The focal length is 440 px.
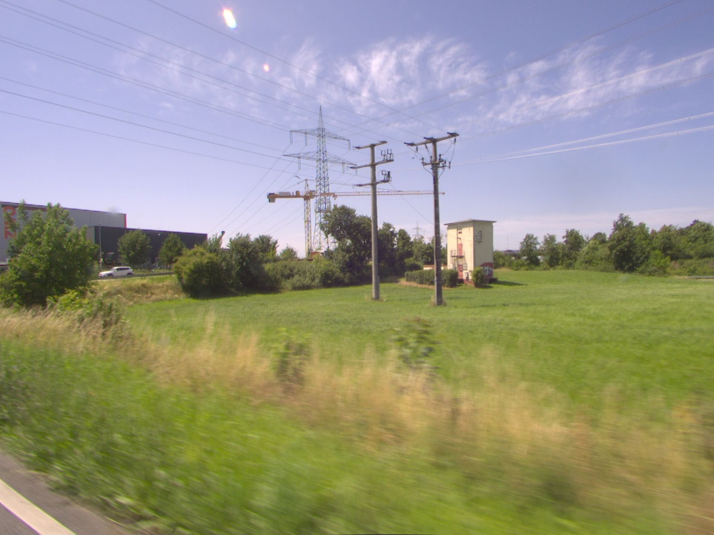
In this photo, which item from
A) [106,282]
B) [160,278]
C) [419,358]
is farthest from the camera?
[160,278]

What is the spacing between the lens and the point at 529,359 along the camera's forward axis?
13783 mm

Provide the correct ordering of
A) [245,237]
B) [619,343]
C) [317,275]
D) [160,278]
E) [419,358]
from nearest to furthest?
[419,358]
[619,343]
[160,278]
[245,237]
[317,275]

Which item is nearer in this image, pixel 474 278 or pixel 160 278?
pixel 160 278

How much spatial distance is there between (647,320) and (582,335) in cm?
863

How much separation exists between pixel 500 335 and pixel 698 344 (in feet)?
22.7

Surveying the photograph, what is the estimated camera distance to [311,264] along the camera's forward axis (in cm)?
7758

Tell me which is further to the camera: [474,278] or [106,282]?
[474,278]

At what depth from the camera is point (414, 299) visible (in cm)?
4692

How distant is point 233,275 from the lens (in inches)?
2455

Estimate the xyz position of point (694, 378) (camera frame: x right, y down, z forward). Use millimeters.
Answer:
(8810, 2776, 10870)

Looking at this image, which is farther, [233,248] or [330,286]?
[330,286]

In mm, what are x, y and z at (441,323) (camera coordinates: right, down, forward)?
(4487, 2830, 22826)

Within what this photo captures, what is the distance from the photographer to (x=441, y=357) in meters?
14.5

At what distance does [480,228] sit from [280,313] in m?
49.2

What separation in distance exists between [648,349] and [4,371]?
17800 millimetres

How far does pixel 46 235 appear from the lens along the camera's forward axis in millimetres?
40574

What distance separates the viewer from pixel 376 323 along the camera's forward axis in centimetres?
2316

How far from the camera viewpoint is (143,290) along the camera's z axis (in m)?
53.4

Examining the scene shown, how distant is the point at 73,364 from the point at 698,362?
15.6 meters

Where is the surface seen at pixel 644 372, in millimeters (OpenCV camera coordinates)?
(7749, 2724, 11299)

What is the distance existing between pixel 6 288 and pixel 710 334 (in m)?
44.5

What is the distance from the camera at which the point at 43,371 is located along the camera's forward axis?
16.7ft
